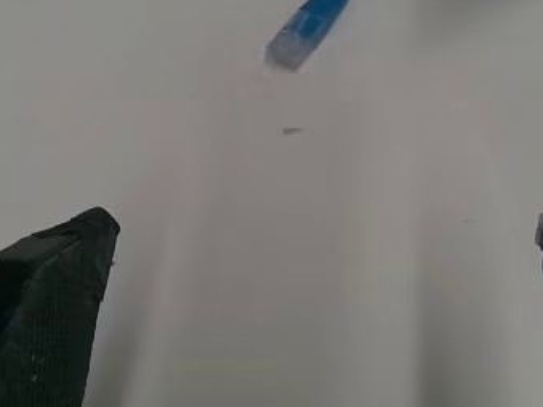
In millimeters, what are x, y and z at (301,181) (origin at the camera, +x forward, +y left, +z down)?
(186, -9, -6)

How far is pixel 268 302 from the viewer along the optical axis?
0.168 metres

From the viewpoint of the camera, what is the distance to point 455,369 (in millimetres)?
153

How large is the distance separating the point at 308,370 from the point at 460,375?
0.120 ft

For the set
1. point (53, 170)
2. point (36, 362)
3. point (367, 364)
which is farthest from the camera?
point (53, 170)

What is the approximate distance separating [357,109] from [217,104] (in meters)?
0.045

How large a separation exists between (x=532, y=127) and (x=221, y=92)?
0.097 meters

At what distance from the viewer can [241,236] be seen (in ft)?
0.585

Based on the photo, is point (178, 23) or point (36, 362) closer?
point (36, 362)

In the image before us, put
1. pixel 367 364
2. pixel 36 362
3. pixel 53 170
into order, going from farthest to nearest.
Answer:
pixel 53 170
pixel 367 364
pixel 36 362

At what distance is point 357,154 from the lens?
18.8 cm

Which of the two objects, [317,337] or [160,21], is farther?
[160,21]

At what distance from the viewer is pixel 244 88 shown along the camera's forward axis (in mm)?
206

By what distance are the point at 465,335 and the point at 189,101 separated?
110 mm

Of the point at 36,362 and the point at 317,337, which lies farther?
the point at 317,337

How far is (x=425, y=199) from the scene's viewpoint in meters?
0.179

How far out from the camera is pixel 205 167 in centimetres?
19.1

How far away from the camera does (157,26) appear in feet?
0.740

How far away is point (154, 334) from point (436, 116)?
0.105 meters

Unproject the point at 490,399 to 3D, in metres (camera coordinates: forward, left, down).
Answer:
(0.149, -0.052, 0.046)

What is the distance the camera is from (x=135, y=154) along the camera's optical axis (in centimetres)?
19.6

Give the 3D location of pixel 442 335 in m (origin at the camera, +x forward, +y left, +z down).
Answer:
(0.158, -0.043, 0.033)
